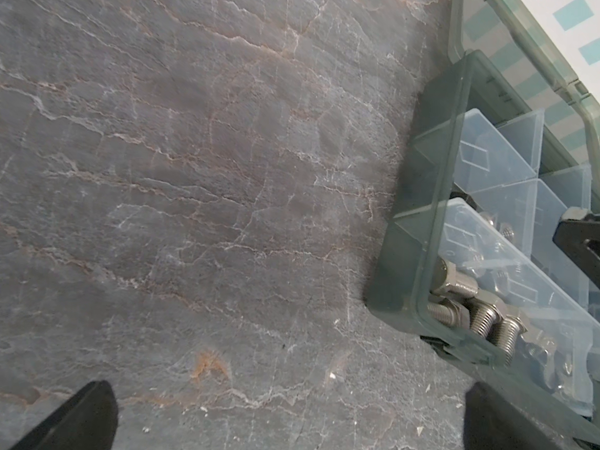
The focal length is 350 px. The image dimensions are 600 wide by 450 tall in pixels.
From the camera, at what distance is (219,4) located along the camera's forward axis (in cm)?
20.6

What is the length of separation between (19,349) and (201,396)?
0.08 m

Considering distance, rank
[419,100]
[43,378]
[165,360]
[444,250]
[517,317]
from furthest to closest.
[419,100]
[517,317]
[444,250]
[165,360]
[43,378]

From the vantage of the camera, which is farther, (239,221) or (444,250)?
(444,250)

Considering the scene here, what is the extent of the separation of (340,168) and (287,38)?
89 millimetres

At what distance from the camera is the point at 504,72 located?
1.236 feet

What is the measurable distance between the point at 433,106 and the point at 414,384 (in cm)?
18.5

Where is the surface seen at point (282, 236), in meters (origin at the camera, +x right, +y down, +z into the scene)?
(-0.010, 0.005, 0.205)

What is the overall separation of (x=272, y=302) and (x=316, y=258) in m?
0.04

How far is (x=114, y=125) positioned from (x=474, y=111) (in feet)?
0.70

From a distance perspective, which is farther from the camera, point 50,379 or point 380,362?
point 380,362

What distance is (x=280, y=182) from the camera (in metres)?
0.21

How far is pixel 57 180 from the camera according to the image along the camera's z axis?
0.488 feet

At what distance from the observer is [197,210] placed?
180 mm

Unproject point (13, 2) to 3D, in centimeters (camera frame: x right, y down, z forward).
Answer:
(-13.0, -9.4, 14.8)

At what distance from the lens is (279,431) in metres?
0.19

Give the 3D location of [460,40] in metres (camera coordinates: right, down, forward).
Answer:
(0.135, -0.146, 0.294)

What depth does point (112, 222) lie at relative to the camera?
0.519ft

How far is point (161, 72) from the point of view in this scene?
180 millimetres

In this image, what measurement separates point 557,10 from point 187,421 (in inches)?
21.85

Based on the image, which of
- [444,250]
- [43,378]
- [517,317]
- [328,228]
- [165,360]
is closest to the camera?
[43,378]

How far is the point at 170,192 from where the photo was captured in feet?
0.57
